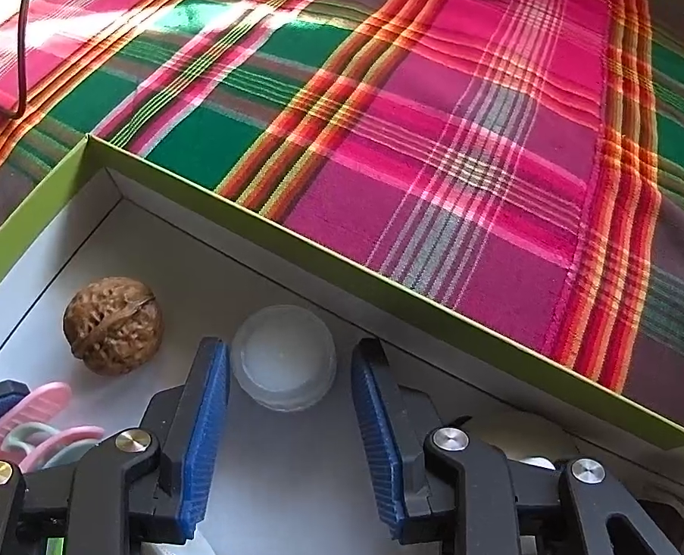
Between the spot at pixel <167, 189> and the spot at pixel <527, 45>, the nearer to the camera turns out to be the spot at pixel <167, 189>.
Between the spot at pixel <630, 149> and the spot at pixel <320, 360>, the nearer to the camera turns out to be the spot at pixel <320, 360>.
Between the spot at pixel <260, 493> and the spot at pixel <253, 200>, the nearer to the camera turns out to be the spot at pixel <260, 493>.
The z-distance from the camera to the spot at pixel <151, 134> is 6.9 in.
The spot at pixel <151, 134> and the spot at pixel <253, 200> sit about 2.4 in from each other.
